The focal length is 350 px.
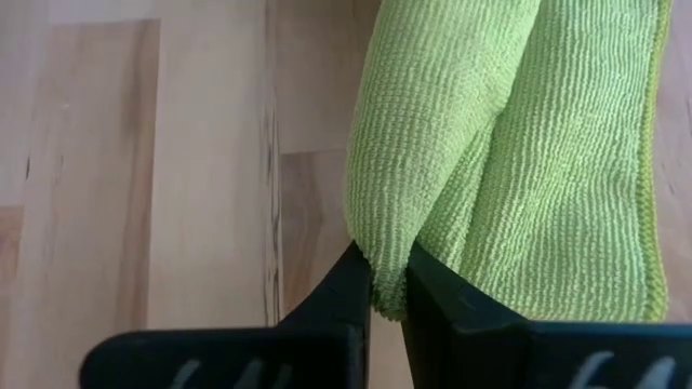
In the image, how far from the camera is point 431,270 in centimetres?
8.1

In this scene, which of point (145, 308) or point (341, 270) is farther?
point (145, 308)

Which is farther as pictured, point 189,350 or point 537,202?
point 537,202

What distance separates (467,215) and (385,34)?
0.209 feet

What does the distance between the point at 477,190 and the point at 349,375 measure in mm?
93

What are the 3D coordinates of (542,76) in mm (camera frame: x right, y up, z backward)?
(70, 43, -126)

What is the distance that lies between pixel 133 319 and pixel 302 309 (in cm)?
9.9

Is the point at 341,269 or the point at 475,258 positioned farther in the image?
the point at 475,258

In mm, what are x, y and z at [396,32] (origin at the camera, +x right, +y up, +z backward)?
(15, 52, -111)

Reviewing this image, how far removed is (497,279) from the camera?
109mm

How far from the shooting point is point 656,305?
0.12 meters

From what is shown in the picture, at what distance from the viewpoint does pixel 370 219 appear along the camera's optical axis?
0.331 feet

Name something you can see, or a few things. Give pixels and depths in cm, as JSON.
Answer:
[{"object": "towel", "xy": [508, 151], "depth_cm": 12.0}]

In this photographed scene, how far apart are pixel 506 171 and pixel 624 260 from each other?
0.166ft

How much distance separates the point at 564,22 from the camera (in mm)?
130

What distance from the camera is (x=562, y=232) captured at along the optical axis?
0.12m

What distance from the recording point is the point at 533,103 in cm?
12.3

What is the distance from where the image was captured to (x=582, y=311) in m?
0.11
